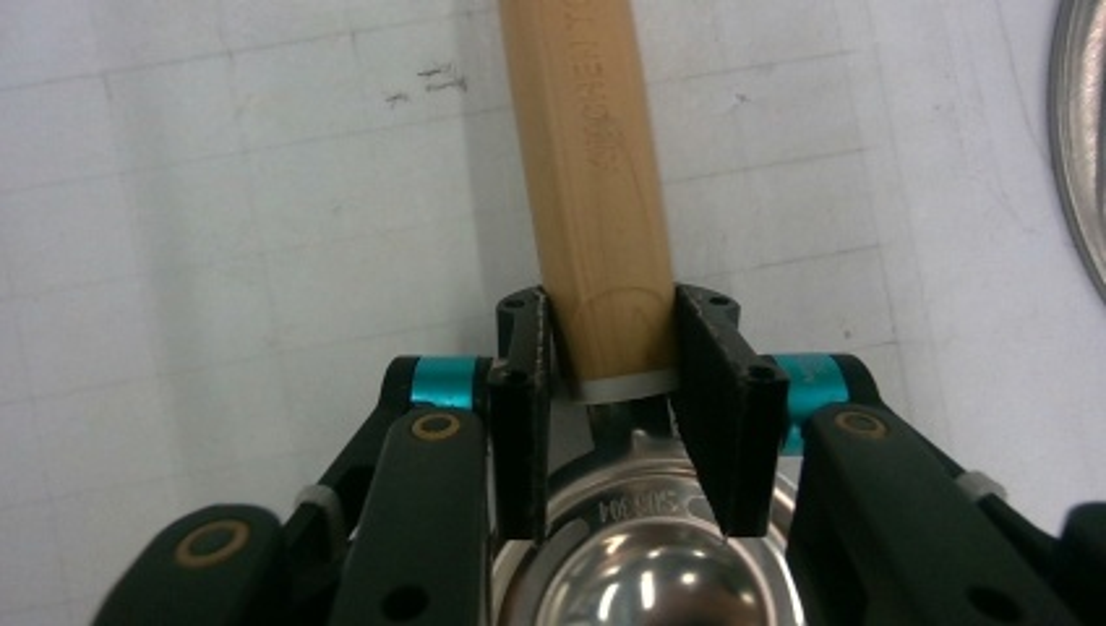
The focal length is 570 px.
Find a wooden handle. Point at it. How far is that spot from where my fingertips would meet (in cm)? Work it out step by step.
Where the fingertips would meet: at (597, 345), depth ≈ 11.2 cm
Wooden handle: at (575, 61), depth ≈ 8.3 cm
Forward = object depth − fingertip depth = 8.3 − 11.2 = -2.9 cm
Right of the fingertips ≈ -0.5 cm
Down from the fingertips ≈ -4.3 cm
Total distance = √(forward² + right² + down²) = √((-2.9)² + (-0.5)² + (-4.3)²) = 5.2 cm
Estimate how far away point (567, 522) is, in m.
0.084
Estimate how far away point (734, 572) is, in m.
0.086
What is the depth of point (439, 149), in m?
0.108
